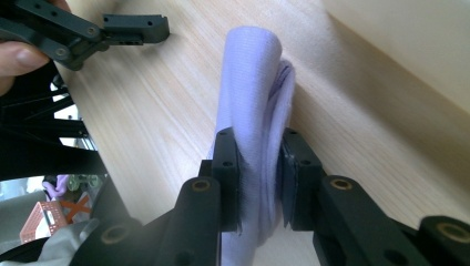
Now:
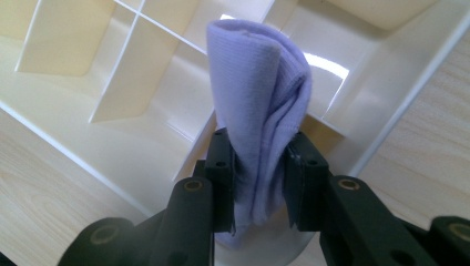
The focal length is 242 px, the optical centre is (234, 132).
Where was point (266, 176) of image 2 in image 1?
moved
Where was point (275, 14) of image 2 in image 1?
out of view
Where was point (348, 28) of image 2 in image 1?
out of view
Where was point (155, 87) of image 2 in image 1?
out of view
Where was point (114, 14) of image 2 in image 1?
out of view
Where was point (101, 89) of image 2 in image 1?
out of view
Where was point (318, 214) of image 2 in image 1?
on the gripper
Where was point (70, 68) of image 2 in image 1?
out of view
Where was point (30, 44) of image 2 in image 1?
out of view
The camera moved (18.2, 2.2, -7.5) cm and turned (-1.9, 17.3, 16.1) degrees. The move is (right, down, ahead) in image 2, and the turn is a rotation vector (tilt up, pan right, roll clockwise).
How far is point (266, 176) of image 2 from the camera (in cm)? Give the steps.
Same point in image 1: it moved, so can't triangulate
Depth ≈ 8.8 cm
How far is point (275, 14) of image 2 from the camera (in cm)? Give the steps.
Same point in image 1: out of view, so can't triangulate
Depth ≈ 14.8 cm
